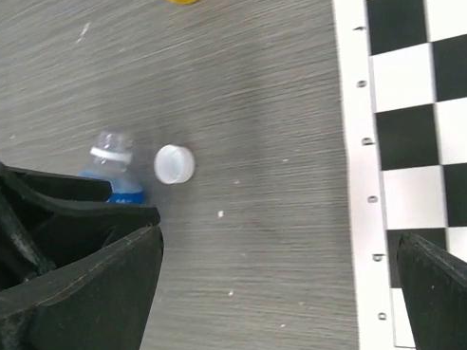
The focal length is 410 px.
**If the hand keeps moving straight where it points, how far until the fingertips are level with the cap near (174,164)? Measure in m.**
That'd be 0.145 m.

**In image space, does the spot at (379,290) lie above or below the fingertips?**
In the picture, the spot at (379,290) is below the fingertips.

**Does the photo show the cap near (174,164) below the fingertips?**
No.

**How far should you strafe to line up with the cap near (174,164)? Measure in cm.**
8.6 cm to the left to line up with the cap near (174,164).

